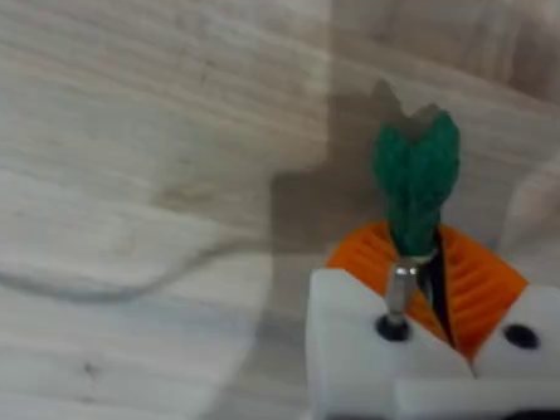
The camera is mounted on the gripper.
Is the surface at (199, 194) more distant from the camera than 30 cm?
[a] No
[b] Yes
a
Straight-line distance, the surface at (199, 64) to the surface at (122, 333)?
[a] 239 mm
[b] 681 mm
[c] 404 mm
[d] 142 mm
d
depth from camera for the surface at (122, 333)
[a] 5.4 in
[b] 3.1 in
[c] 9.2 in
c
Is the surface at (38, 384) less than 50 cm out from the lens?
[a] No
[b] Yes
b
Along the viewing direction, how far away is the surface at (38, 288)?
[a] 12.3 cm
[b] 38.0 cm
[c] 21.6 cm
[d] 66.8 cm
c
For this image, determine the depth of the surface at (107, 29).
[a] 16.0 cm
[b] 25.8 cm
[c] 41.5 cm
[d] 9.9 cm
a
